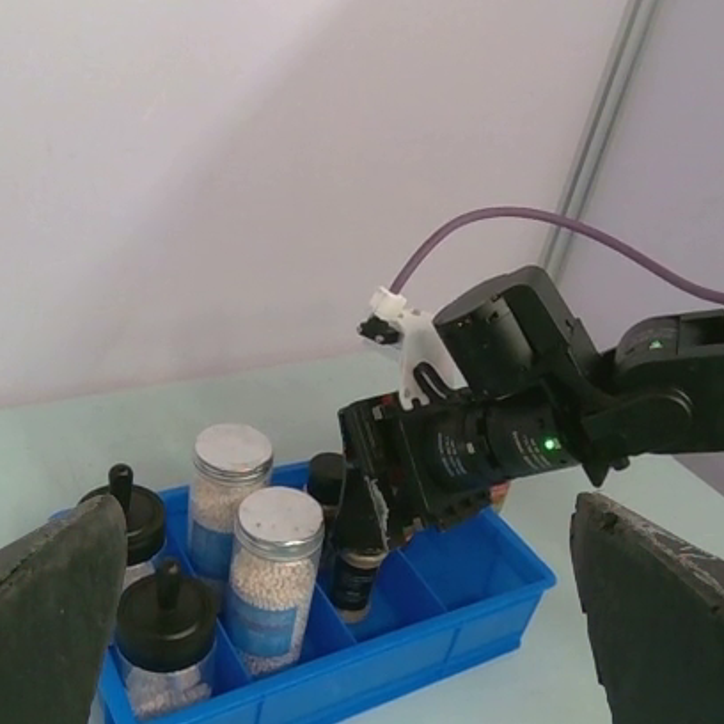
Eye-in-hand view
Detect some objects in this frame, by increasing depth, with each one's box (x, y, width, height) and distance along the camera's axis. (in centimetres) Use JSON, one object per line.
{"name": "clear jar with beads", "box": [225, 486, 100, 190], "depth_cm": 49.2}
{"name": "clear jar with beads", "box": [188, 424, 85, 170], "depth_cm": 53.5}

